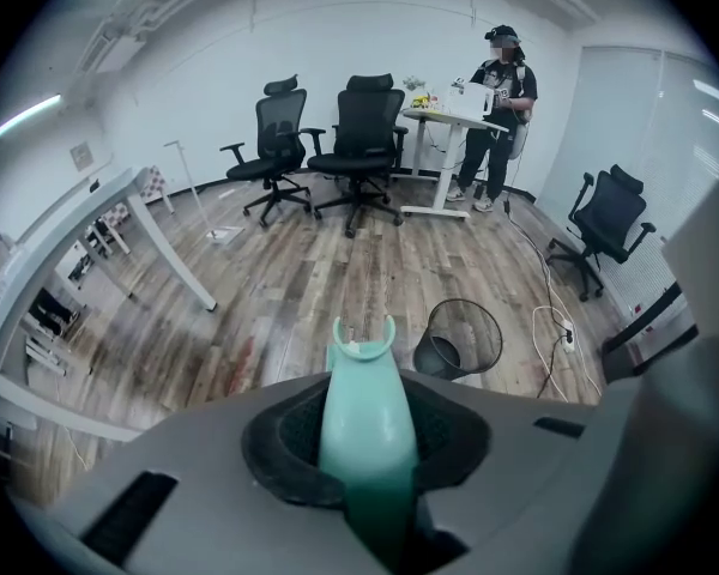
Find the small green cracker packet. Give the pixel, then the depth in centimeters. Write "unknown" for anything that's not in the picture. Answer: unknown
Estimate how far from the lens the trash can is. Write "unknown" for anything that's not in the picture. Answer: About 71.2 centimetres.
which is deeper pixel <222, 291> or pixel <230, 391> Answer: Pixel <222, 291>.
